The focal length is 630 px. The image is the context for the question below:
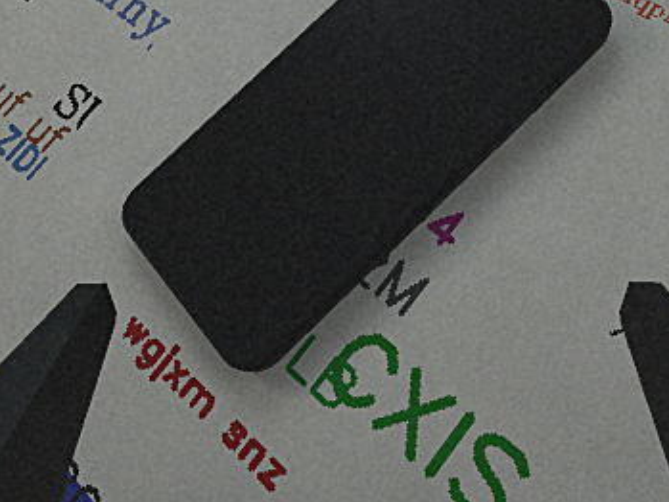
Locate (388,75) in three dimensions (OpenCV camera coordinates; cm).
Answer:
(1.7, -5.6, 19.7)

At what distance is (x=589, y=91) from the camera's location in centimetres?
18.7

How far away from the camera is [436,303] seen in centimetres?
18.5

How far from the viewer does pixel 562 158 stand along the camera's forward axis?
0.184 meters

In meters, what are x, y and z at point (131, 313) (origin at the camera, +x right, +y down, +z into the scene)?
(-0.066, 0.020, 0.210)

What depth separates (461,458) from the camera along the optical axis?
0.174 metres

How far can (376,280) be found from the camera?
0.191 metres

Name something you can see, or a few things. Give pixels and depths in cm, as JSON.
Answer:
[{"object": "phone", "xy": [359, 133], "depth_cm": 19.4}]

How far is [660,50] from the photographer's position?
0.604 ft

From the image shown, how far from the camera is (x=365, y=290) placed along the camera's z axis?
19.1 cm

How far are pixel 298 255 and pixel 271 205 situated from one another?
0.019m

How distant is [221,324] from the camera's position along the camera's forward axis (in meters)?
0.191
